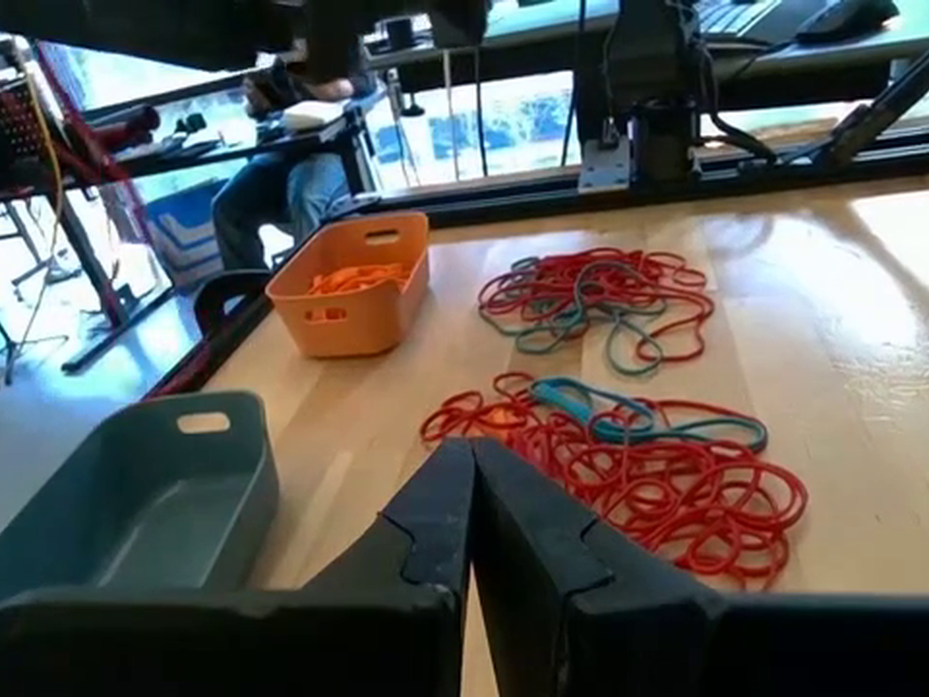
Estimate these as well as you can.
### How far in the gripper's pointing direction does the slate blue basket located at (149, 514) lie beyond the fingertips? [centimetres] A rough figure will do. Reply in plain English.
Along where the gripper points, the separation between its tips and the slate blue basket located at (149, 514) is 22 centimetres.

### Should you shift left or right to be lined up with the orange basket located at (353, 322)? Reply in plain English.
Relative to my fingers, the orange basket located at (353, 322) is on my left.

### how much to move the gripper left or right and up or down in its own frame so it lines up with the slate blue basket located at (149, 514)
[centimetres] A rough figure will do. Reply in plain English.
The alignment correction needed for the slate blue basket located at (149, 514) in the gripper's frame is 17 centimetres left and 16 centimetres down.

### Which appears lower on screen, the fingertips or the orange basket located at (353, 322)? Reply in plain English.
In the image, the fingertips appear lower than the orange basket located at (353, 322).

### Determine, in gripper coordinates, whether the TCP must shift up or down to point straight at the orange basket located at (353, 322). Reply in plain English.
To aim directly at the orange basket located at (353, 322), the end effector must shift, in its own frame, down.

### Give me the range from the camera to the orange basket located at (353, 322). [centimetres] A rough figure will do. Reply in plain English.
Along the camera's viewing axis, the orange basket located at (353, 322) is 46 centimetres out.

